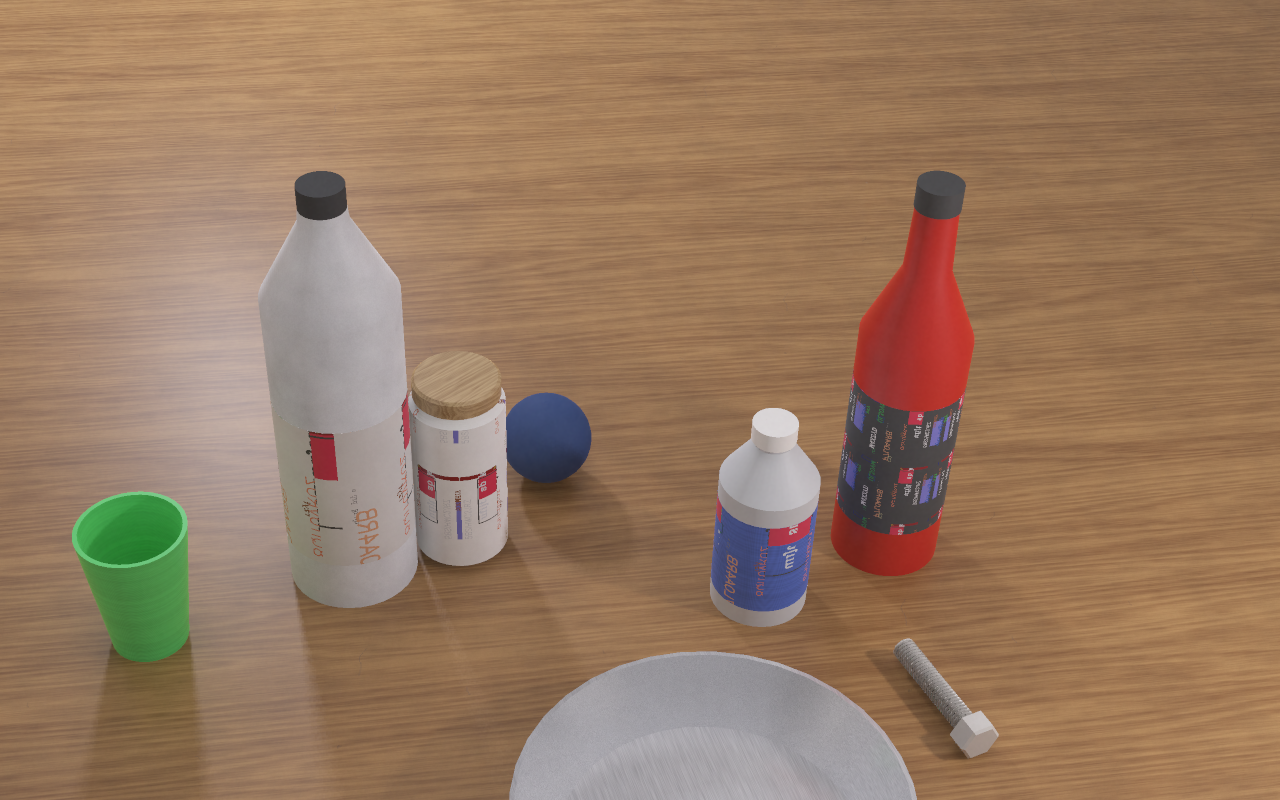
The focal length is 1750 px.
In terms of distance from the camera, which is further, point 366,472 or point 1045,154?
point 1045,154

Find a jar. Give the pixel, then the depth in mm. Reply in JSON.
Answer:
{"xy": [459, 457], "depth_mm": 1166}

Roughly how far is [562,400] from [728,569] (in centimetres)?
19.3

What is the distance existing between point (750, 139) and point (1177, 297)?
43.9cm

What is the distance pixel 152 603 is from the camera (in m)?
1.118

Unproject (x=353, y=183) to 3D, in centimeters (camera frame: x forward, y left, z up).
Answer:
(162.8, 26.6, 20.1)

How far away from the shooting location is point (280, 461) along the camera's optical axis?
114.8 cm

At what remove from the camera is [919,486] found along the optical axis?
1.192m

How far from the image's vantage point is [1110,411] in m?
1.399

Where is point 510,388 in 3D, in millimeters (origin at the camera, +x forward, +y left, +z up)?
(1396, 103, 9)

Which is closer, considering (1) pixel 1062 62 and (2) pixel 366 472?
(2) pixel 366 472

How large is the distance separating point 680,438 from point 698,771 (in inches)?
12.96

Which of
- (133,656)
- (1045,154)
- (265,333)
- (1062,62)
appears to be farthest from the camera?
(1062,62)

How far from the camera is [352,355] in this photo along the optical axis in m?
1.071

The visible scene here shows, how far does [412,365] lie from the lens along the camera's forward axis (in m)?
1.415

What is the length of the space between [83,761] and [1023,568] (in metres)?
0.650

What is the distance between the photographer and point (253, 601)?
1.203 metres

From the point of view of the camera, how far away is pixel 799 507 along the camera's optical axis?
1.138 metres

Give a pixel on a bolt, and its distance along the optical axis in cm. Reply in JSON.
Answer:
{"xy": [955, 711], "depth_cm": 112.3}
